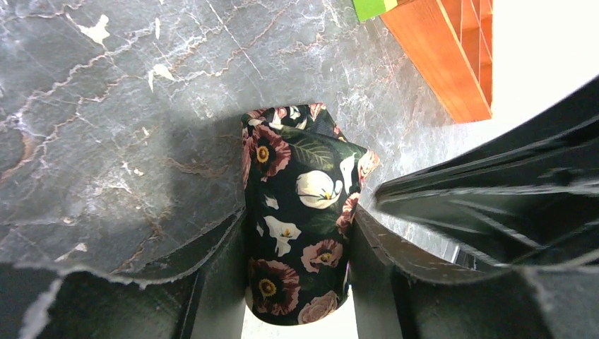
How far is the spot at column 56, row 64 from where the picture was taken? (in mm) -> I'd estimate 98mm.
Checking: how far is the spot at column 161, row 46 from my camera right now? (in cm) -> Its depth is about 12cm.
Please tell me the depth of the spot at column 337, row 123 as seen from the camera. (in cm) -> About 22cm.
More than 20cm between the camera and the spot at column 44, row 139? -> No.
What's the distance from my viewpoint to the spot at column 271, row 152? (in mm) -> It's roughly 106mm from the lens.
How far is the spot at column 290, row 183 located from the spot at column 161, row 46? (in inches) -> Just about 3in.
